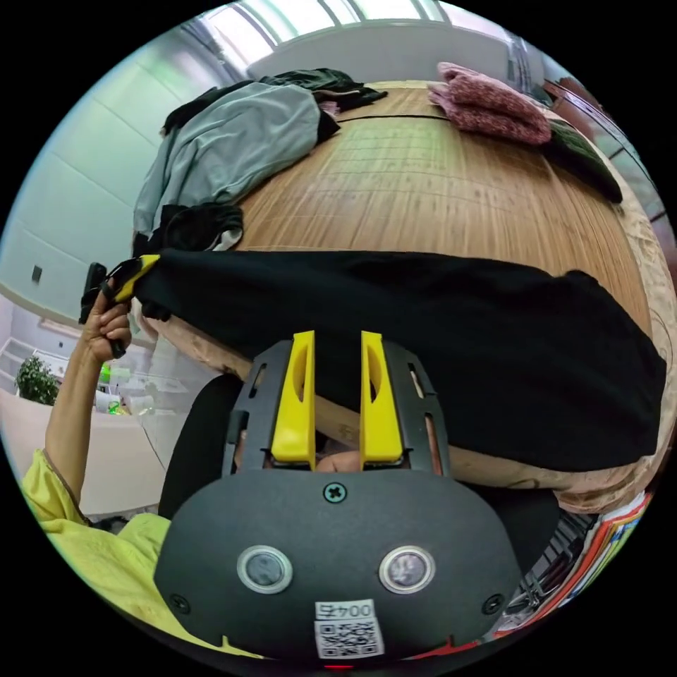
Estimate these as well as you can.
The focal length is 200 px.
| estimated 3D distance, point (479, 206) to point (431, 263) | 18 centimeters. |
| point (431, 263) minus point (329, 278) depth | -4 centimeters. |
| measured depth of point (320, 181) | 36 centimeters. |
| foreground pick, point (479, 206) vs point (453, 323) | Point (453, 323). |
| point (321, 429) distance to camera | 27 centimeters. |
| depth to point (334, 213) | 32 centimeters. |
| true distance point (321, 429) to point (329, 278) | 21 centimeters. |
